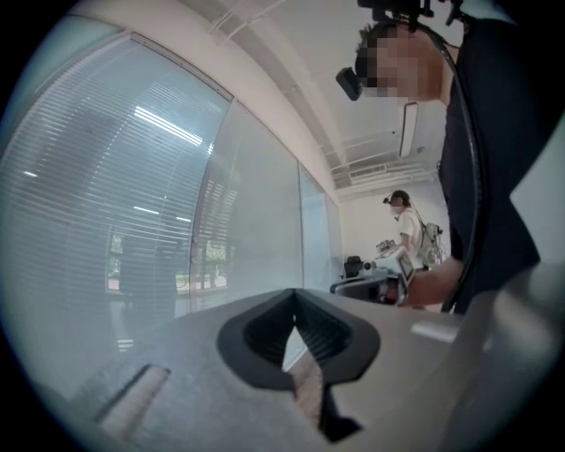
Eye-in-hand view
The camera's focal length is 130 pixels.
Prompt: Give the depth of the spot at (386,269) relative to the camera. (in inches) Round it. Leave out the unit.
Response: 8

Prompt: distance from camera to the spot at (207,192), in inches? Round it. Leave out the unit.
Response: 23

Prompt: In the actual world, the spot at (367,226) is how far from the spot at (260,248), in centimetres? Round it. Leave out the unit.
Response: 288

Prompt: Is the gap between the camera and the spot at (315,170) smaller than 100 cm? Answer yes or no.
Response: No

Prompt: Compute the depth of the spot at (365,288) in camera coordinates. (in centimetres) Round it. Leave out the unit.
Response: 19

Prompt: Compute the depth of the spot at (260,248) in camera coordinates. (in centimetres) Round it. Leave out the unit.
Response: 84

